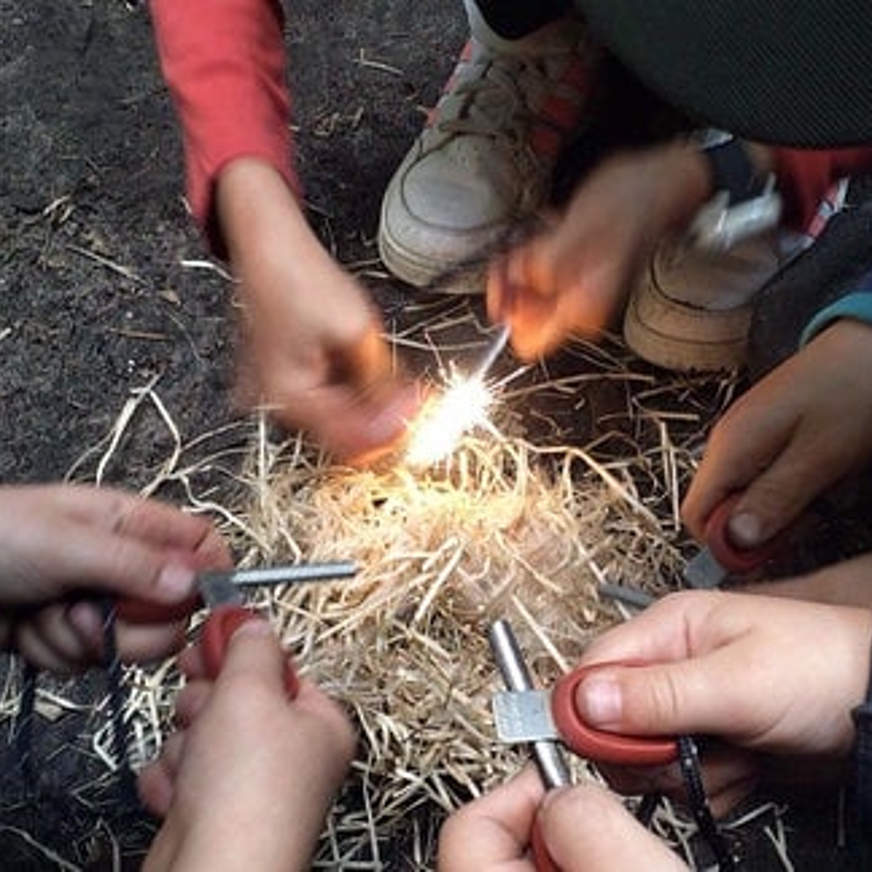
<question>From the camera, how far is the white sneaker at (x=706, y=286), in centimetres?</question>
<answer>104.3</answer>
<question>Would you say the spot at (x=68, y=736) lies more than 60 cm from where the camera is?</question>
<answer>Yes</answer>
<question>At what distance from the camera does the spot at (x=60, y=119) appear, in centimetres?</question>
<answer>115.4</answer>
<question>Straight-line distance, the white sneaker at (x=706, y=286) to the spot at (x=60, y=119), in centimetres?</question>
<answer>39.3</answer>
